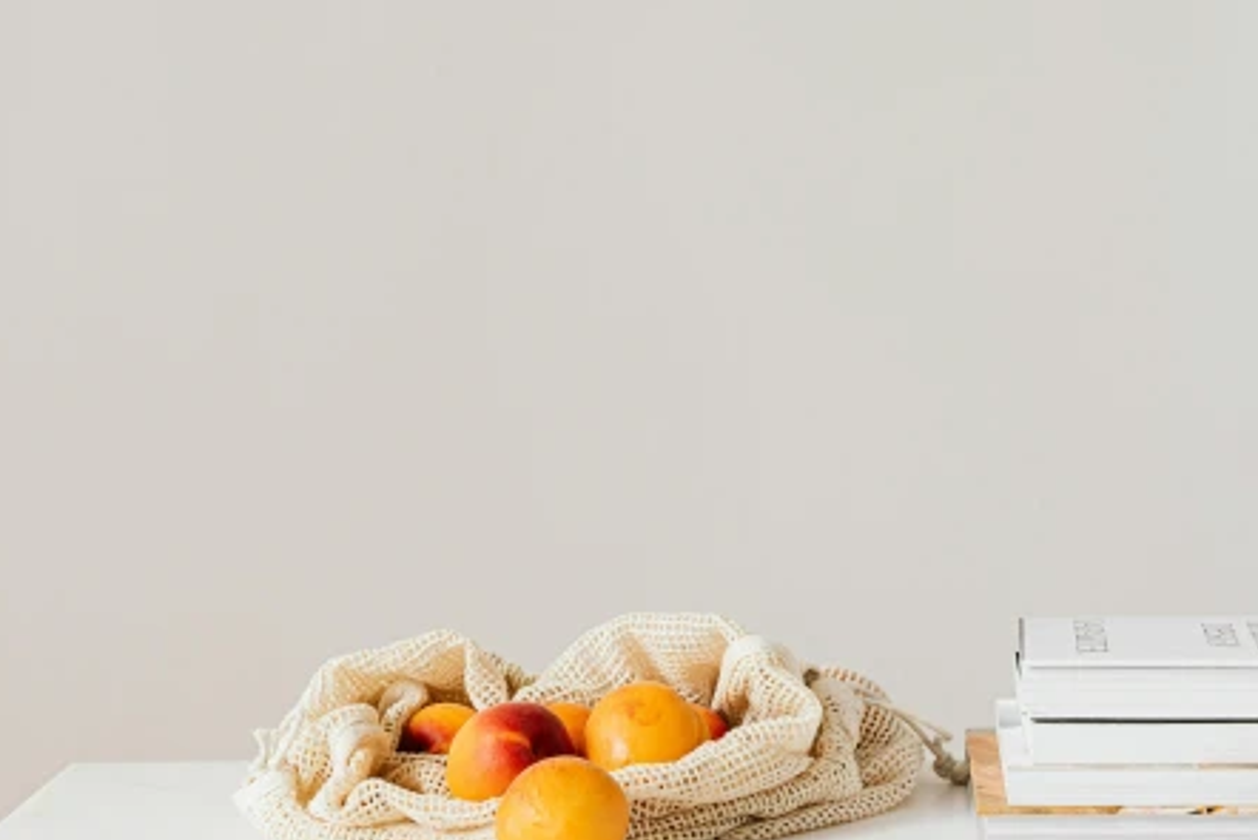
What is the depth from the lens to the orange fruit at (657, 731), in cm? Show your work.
Edges: (584, 736), (710, 719)
Physical size across the view ≈ 8.1 cm
Size in the image = √((710 - 584)² + (736 - 719)²) = 127 px
Focal length ≈ 2070 px
Depth = focal length · physical size / size in the image = 2070 · 8.1 / 127 = 132.0 cm
